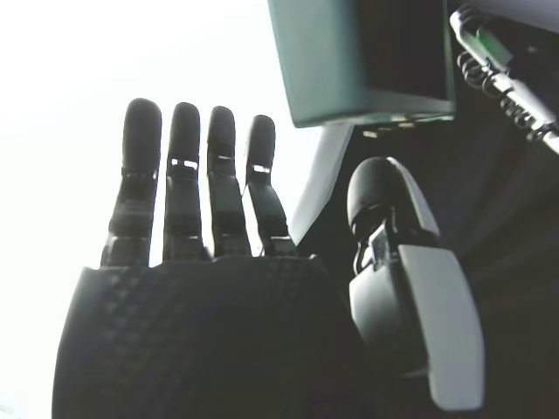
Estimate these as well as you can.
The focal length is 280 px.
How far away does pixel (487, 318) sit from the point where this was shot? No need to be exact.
72 cm.
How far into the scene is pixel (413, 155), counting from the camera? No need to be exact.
67 cm.
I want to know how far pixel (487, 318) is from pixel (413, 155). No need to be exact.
48 cm.
